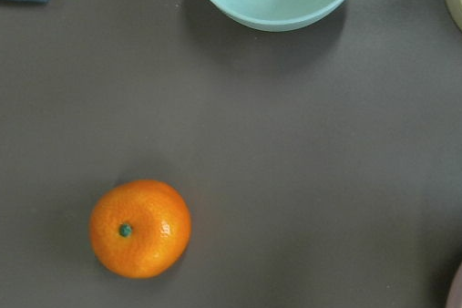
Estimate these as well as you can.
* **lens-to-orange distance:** 0.289 m
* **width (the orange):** 0.071 m
